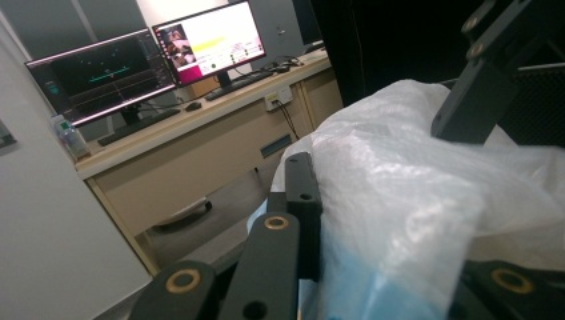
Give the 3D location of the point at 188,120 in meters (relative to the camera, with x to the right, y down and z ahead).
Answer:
(-0.455, -0.188, 1.383)

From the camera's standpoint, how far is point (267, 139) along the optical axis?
1647 mm

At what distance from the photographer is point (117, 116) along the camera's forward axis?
185.0 cm

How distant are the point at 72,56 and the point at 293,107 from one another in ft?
3.771

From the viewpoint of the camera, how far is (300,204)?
0.079m

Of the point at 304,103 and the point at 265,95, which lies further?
the point at 304,103

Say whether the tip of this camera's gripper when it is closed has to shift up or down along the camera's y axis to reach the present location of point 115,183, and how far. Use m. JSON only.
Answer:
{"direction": "down", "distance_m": 0.097}

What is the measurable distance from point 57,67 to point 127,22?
1.867 ft

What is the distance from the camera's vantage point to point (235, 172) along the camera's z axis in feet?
5.221

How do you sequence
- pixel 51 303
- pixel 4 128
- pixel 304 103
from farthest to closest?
pixel 304 103 → pixel 51 303 → pixel 4 128

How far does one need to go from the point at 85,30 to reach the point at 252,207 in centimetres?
144.7

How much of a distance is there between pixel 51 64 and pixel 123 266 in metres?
1.020

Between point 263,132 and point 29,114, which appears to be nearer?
point 29,114

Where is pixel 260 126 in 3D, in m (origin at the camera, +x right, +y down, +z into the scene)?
(-0.128, -0.188, 1.607)

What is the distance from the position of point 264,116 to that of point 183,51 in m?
0.600

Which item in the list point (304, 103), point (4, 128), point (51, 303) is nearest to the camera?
point (4, 128)

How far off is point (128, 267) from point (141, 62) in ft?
3.495

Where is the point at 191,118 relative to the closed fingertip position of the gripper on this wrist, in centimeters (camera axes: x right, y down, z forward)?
(-45.8, -21.1, 128.9)

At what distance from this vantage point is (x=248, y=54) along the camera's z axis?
1.824 m

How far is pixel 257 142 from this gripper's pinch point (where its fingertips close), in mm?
1519

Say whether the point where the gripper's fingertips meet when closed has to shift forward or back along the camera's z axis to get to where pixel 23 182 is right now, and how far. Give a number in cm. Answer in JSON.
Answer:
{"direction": "forward", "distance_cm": 97.6}

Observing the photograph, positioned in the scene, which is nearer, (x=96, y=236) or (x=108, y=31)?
(x=96, y=236)

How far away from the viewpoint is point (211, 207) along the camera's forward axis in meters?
2.057

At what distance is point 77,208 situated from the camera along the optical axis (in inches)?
47.21

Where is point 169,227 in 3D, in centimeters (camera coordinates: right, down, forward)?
(-78.6, 46.7, 199.5)

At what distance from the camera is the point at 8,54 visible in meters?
1.170

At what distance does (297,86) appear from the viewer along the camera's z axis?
5.476ft
